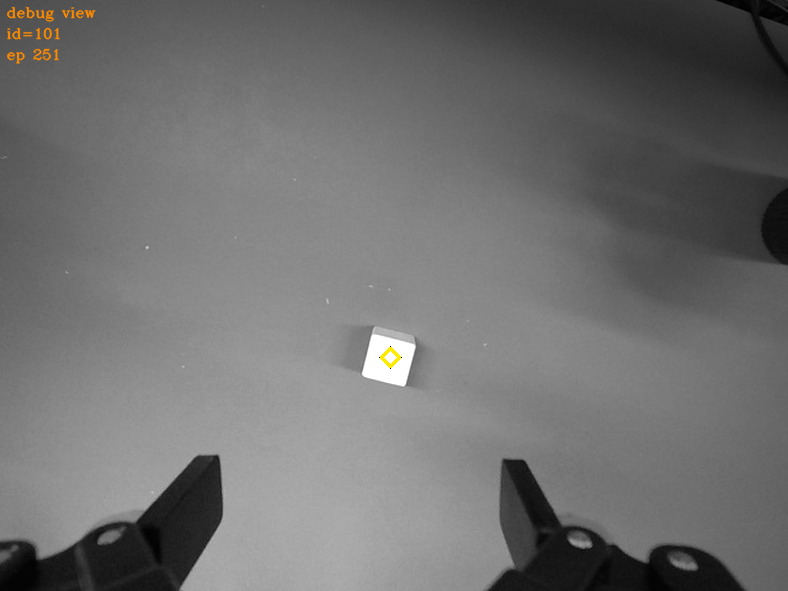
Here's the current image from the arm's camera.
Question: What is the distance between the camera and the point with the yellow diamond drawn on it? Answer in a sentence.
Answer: It's about 52.7 cm away.

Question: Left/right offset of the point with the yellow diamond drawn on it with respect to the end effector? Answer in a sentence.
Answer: I'd say 0.7 cm to the right.

